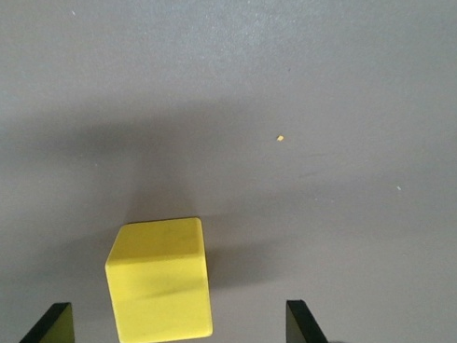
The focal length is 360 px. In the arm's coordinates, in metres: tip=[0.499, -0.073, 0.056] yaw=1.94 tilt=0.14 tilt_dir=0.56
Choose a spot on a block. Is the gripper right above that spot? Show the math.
Block: pixel (159, 280)
Going straight down, the gripper lands at: (181, 281)
Error right in the image: about -0.012 m
Error up in the image: about 0.000 m
Image right, in the arm's axes = (cos(yaw), sin(yaw)) = (cos(1.94), sin(1.94)) = (-0.361, 0.933)
Image up, in the arm's axes = (-sin(yaw), cos(yaw)) = (-0.933, -0.361)
Move = error right * image right + error up * image up = -0.012 * (-0.361, 0.933) + 0.000 * (-0.933, -0.361) = (0.004, -0.011) m
Target = tip + move = (0.499, -0.073) + (0.004, -0.011) = (0.503, -0.084) m
Distance to move = sqrt(0.004^2 + (-0.011)^2) = 0.012 m
Lined up (within 0.02 m)? 0.012 < 0.02, so yes
